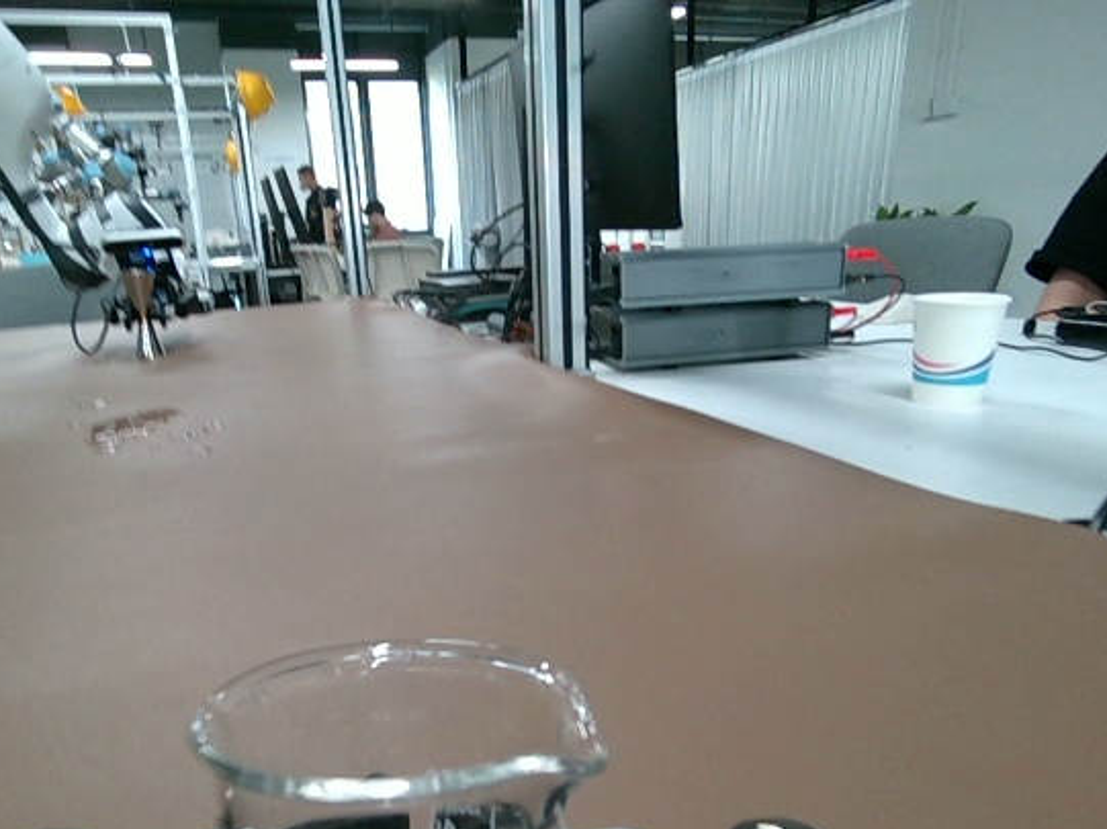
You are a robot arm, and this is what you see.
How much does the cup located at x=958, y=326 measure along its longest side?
3 inches

